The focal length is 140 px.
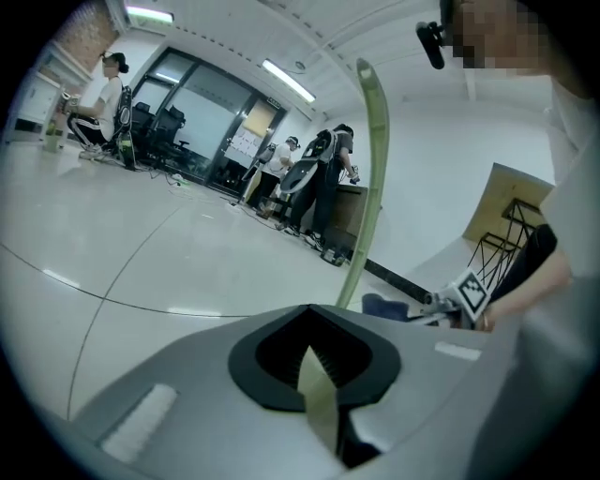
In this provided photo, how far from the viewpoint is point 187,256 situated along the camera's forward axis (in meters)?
0.309

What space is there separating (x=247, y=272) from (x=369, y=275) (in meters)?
1.195

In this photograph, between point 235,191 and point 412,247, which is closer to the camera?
point 412,247

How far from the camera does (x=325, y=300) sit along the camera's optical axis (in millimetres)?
447

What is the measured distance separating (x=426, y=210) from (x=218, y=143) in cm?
376.6

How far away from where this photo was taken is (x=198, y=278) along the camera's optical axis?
0.855 feet

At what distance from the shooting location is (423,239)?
1137 mm

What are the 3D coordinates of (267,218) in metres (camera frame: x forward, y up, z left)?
(1.900, 0.261, 0.497)

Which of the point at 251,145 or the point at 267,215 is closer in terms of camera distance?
the point at 267,215

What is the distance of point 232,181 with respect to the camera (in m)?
2.919

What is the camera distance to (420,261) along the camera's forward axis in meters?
1.113

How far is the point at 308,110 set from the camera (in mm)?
2839

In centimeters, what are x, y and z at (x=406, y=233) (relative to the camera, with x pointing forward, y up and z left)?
(127.3, 4.0, -105.6)

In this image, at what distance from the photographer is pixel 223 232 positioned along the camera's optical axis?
0.606m

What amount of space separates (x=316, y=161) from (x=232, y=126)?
8.897 ft

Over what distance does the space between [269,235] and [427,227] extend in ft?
4.828
